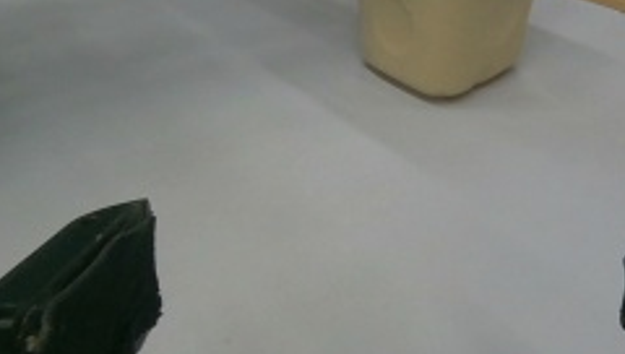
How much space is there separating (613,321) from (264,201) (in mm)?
159

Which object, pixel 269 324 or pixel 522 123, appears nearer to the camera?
pixel 269 324

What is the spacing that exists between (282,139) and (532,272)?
148 mm

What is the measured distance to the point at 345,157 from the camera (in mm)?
298

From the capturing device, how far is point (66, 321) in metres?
0.068

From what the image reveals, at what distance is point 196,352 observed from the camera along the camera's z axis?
0.698 ft

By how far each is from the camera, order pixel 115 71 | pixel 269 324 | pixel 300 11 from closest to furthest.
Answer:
pixel 269 324 → pixel 115 71 → pixel 300 11

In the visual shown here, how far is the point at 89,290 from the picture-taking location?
0.240 feet

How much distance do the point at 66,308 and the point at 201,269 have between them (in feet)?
0.585

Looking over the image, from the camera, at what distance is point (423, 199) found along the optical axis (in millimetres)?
270

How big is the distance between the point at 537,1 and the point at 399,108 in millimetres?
181

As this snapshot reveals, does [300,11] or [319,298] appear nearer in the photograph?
[319,298]

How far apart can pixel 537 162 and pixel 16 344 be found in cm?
26.8

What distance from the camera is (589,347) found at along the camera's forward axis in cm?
20.3

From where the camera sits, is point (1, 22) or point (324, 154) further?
point (1, 22)

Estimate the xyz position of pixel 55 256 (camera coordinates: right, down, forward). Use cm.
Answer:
(-3.4, 1.0, 7.5)

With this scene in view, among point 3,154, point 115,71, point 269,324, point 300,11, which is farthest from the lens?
point 300,11

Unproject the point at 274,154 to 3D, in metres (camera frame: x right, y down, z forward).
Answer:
(-0.020, -0.011, 0.303)

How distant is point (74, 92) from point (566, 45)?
322mm

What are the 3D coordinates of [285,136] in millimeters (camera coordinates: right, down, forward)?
(-15, -22, 314)

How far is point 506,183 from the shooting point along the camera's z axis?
27.5 cm

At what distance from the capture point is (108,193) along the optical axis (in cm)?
28.7

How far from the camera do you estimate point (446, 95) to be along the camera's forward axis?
1.065ft
